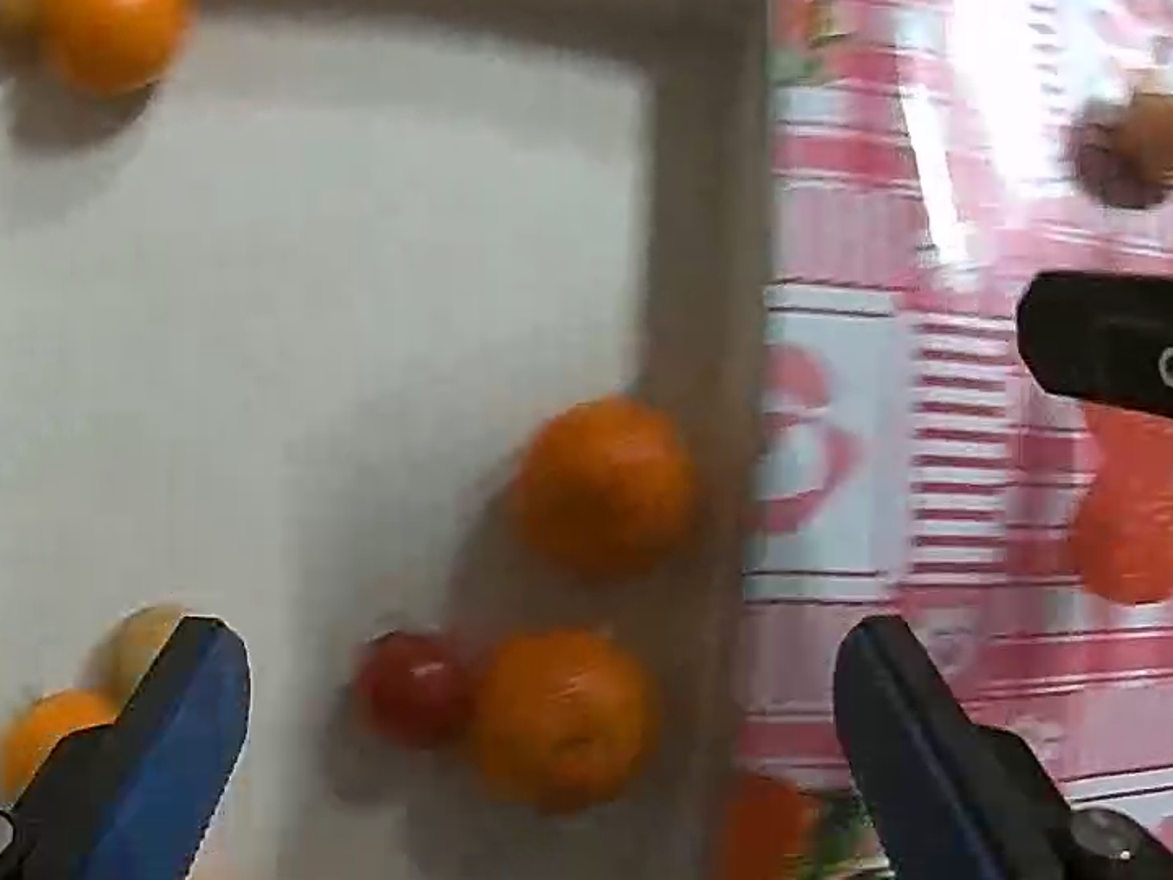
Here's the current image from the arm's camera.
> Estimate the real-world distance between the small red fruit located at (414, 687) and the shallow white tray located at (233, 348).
8 cm
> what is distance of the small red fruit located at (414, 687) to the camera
19 cm
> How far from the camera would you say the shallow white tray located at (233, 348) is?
21 cm
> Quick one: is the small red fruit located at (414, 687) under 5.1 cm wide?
Yes
